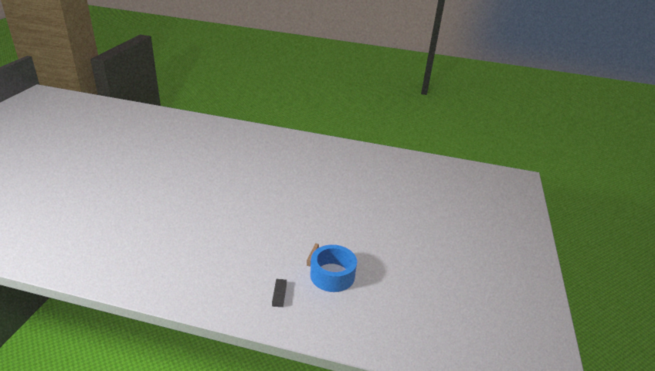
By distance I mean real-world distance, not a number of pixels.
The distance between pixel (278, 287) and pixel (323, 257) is 13.0 centimeters.
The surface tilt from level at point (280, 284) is 0 degrees.
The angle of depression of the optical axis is 34 degrees.
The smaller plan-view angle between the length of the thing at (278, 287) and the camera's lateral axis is 88 degrees.
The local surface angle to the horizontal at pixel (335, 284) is 90 degrees.
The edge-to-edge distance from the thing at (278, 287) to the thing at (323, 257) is 5.5 centimeters.
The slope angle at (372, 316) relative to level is 0 degrees.
